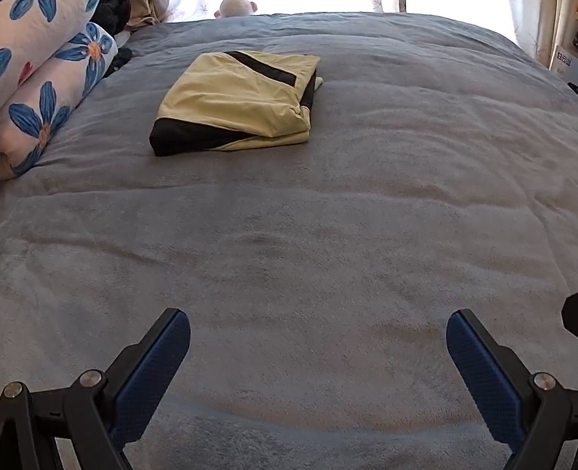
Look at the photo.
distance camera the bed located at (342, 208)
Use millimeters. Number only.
389
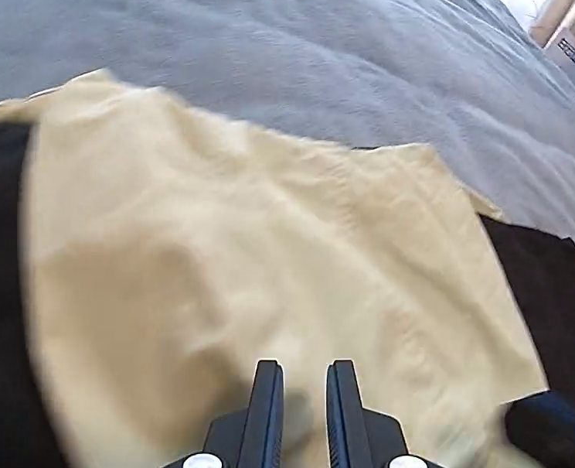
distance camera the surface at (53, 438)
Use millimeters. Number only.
134
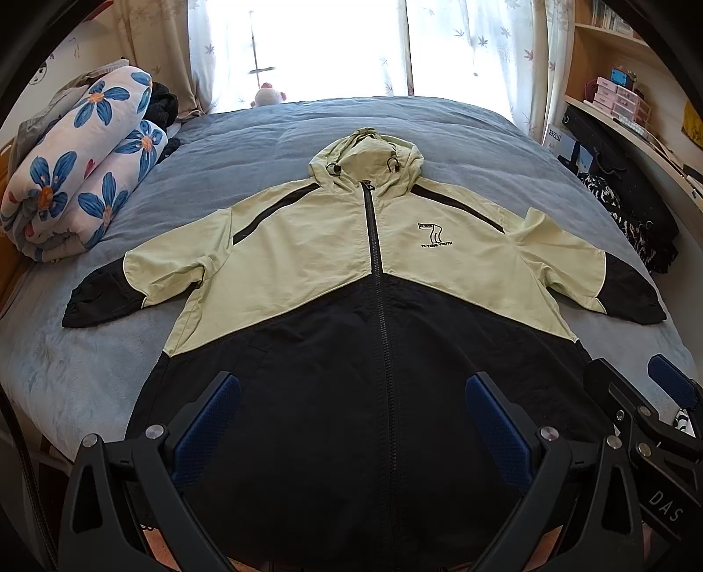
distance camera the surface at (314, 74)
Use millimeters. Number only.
1013
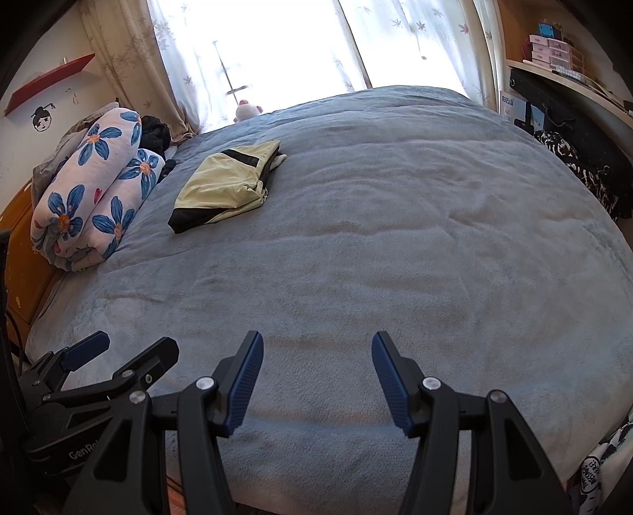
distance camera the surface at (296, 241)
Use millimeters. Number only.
400
